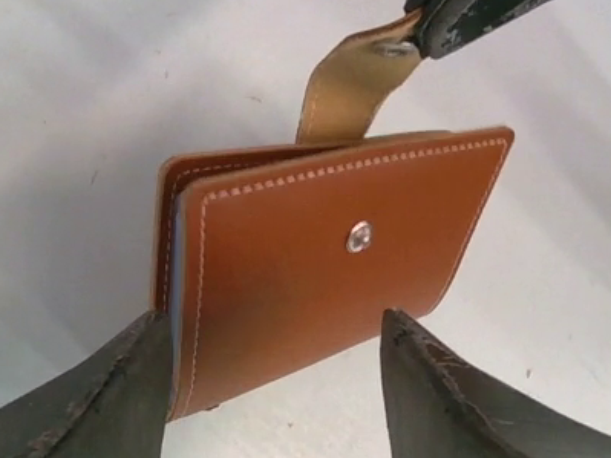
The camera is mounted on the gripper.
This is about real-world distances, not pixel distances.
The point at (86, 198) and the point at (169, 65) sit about 6.1cm from each other.
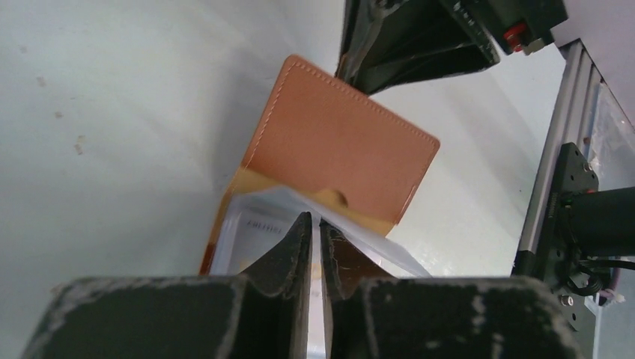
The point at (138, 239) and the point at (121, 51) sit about 9.0cm from each other.
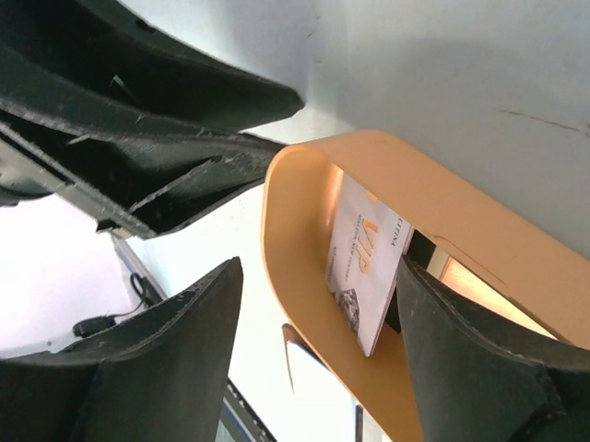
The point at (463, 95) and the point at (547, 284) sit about 6.8cm from each other.
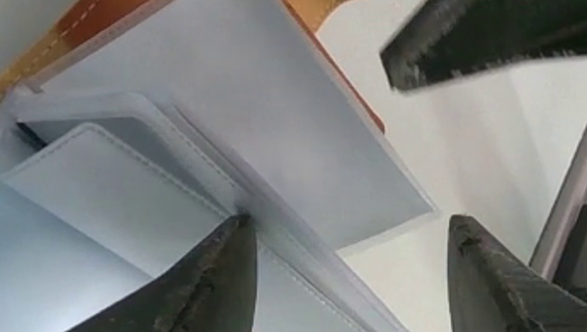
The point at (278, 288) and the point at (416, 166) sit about 15.9cm from each other.
